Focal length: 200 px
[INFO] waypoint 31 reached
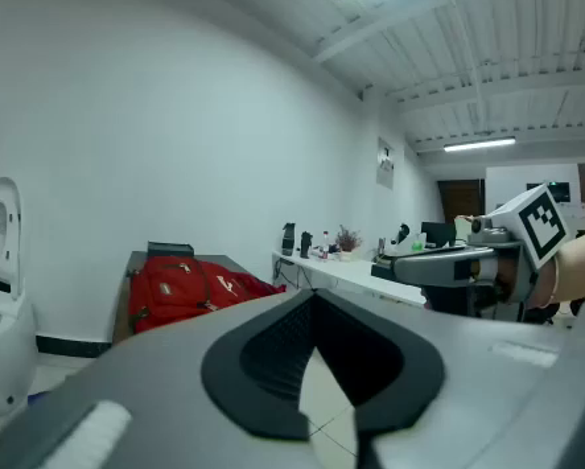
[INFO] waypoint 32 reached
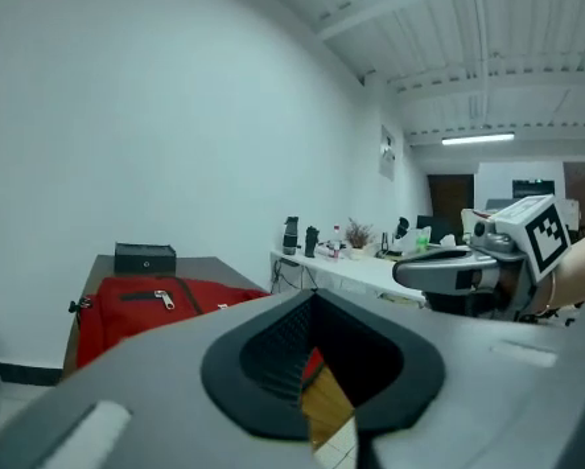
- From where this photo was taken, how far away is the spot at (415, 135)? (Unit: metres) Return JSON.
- {"estimate_m": 3.208}
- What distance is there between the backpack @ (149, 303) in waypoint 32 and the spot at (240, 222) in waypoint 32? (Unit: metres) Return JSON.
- {"estimate_m": 0.912}
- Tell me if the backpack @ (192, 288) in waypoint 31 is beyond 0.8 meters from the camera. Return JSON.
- {"estimate": false}
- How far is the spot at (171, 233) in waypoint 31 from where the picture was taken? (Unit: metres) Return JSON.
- {"estimate_m": 1.141}
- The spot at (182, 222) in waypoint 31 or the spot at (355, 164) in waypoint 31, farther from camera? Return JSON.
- {"estimate": "spot at (355, 164) in waypoint 31"}
